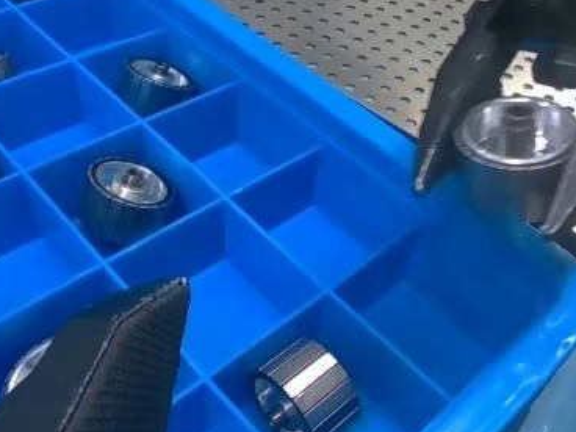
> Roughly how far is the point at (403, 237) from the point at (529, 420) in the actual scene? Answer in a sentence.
As the crow flies, the point at (403, 237) to the point at (529, 420) is 8.5 centimetres.
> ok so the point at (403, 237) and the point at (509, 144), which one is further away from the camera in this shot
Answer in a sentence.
Of the two, the point at (403, 237) and the point at (509, 144), the farther is the point at (403, 237).
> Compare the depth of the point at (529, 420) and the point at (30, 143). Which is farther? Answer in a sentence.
Measured from the camera, the farther of the point at (529, 420) and the point at (30, 143) is the point at (30, 143).
